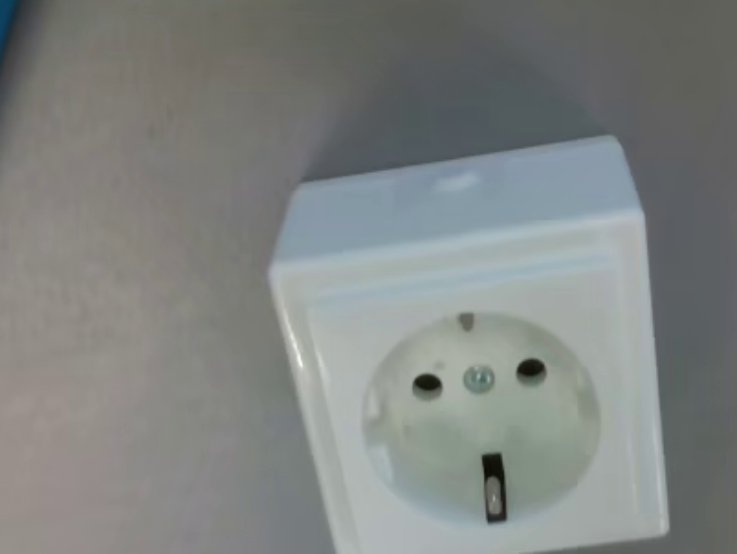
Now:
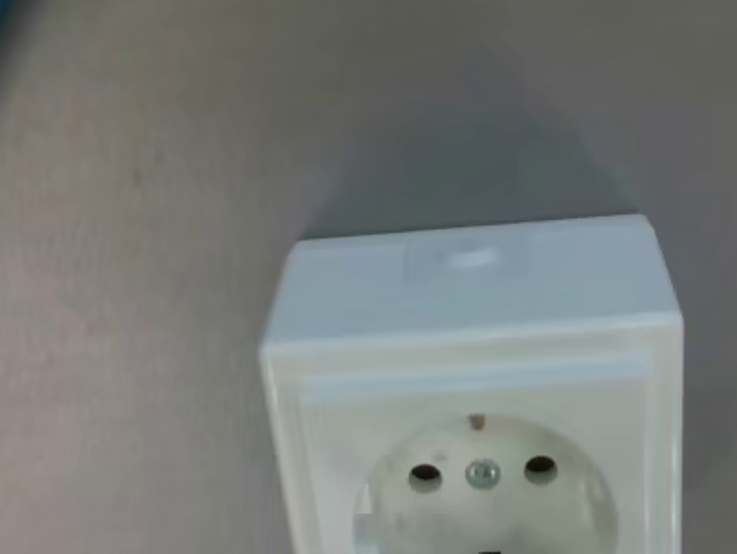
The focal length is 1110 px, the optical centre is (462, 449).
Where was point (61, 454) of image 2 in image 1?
[99, 400]
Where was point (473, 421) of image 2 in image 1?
[463, 320]
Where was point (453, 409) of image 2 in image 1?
[444, 309]
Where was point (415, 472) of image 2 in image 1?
[417, 382]
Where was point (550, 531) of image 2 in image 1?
[544, 427]
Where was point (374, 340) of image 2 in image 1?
[369, 253]
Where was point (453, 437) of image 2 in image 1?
[448, 342]
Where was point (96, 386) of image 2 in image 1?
[127, 334]
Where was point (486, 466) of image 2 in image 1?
[482, 372]
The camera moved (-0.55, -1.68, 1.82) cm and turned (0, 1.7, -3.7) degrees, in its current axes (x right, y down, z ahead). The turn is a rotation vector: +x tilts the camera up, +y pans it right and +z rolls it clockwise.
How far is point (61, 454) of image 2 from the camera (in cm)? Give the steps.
Match in image 1: (99, 400)
Lens distortion: small
Without the rotation = (99, 400) rotated by (0, -1.7, 3.7) degrees = (66, 375)
Disparity in y = 375 − 454 = -79 px
Pixels from centre = 375 − 449 = -74 px
Depth = (focal length × move down − pixels from centre × move ahead) ÷ disparity = (1110 × (-1.68) − (-74) × 1.82) ÷ (-79) = (-1864.8 − (-134.68)) ÷ (-79) = -1730.12 ÷ (-79) = 21.9 cm
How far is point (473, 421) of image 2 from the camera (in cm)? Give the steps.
Match in image 1: (463, 320)
Lens distortion: small
Without the rotation = (463, 320) rotated by (0, -1.7, 3.7) degrees = (438, 319)
Disparity in y = 319 − 421 = -102 px
Pixels from centre = 319 − 449 = -130 px
Depth = (focal length × move down − pixels from centre × move ahead) ÷ disparity = (1110 × (-1.68) − (-130) × 1.82) ÷ (-102) = (-1864.8 − (-236.6)) ÷ (-102) = -1628.2 ÷ (-102) = 16.0 cm
